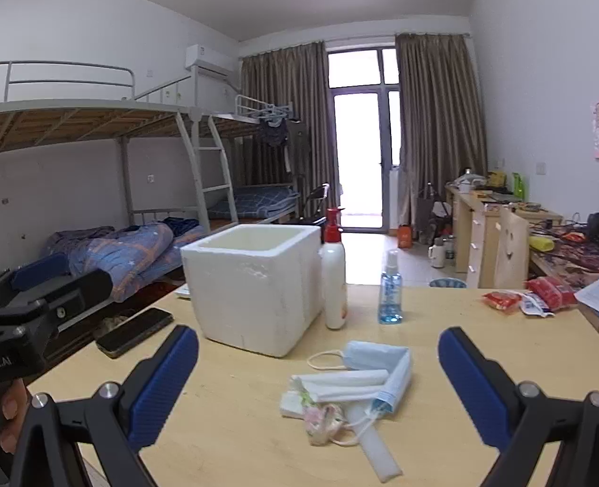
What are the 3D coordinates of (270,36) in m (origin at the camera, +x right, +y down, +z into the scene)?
(-0.482, -3.071, 3.517)

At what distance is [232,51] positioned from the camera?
358.4 cm

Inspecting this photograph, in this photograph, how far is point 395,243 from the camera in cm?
338.1

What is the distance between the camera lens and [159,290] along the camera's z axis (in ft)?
6.175

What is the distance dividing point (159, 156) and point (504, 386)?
10.732 feet

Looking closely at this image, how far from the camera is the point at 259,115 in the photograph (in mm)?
2995

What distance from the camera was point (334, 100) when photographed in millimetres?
3627

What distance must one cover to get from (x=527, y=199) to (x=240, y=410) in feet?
7.977

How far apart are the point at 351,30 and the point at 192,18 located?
213.3 cm

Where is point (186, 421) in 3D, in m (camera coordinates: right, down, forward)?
(-0.138, 0.211, 0.281)

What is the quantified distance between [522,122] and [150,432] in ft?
8.838

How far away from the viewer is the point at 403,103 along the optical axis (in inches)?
123.87

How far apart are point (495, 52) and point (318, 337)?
3.222 metres

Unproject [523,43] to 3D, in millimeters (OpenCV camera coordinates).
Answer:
(1653, -1529, 1280)

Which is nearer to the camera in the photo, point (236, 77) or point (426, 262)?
point (426, 262)

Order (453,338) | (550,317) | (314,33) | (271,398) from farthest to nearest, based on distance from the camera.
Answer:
1. (314,33)
2. (550,317)
3. (271,398)
4. (453,338)

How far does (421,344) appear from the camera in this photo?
0.400 meters

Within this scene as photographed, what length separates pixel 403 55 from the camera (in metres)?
2.958

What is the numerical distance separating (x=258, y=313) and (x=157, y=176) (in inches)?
114.06

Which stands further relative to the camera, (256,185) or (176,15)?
(256,185)

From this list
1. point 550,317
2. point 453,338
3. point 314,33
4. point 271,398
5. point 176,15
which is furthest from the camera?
point 314,33

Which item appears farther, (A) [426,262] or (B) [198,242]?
(A) [426,262]

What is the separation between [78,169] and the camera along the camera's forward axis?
73.68 inches
